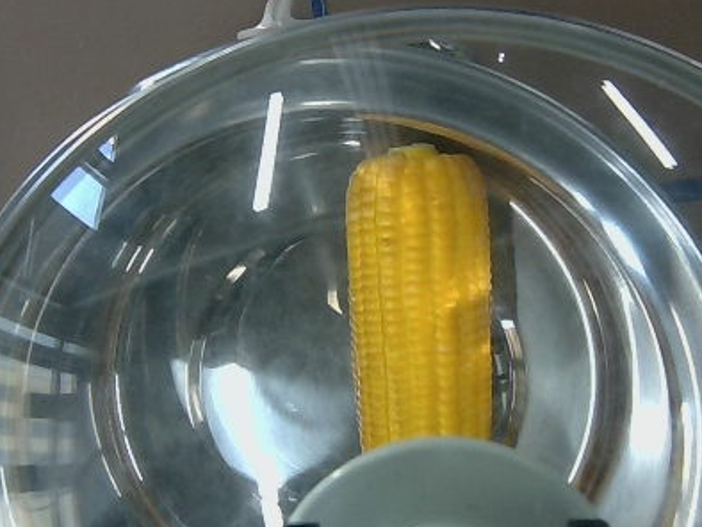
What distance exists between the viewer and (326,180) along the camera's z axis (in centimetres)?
27.3

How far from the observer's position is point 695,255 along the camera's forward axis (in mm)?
232

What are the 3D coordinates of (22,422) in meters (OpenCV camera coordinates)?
(-0.090, 0.044, 0.231)

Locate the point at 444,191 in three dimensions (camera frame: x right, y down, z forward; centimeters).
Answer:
(3.0, -2.3, 26.5)

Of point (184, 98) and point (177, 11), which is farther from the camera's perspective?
point (177, 11)

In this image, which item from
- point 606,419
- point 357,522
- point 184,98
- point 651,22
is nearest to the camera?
point 357,522

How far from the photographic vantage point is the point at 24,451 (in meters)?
0.231

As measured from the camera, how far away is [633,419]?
10.19 inches

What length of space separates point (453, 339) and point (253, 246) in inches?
2.99

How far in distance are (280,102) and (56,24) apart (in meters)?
0.187

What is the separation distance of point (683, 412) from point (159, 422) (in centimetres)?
17.2

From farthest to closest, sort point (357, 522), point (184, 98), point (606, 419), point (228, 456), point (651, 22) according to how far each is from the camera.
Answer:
point (651, 22), point (228, 456), point (606, 419), point (184, 98), point (357, 522)

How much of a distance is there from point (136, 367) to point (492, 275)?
126mm

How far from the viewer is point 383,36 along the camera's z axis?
20.6 centimetres

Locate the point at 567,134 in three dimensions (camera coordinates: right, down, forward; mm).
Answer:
(60, -36, 225)

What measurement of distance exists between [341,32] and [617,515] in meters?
0.172

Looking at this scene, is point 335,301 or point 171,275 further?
point 335,301

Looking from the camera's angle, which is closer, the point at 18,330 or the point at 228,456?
the point at 18,330

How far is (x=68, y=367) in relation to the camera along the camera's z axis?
0.252 meters

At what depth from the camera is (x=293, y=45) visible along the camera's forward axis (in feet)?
0.658

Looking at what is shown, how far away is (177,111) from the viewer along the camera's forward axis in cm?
21.0

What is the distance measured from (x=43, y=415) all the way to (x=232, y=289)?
0.077 m

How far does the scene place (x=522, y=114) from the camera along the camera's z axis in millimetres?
224
